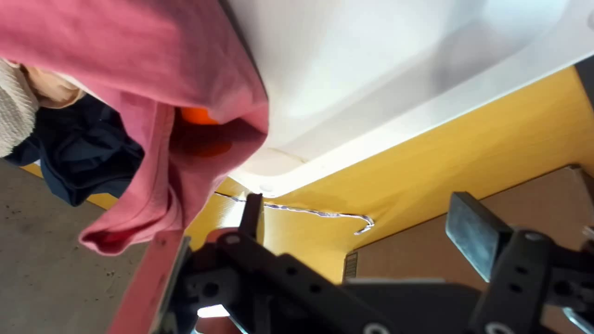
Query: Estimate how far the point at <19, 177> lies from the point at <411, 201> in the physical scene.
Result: roughly 797 millimetres
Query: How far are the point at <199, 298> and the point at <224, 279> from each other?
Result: roughly 9 millimetres
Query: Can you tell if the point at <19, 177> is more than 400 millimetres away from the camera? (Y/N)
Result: Y
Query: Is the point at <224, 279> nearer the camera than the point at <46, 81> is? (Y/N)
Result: Y
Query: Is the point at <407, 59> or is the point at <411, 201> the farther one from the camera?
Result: the point at <411, 201>
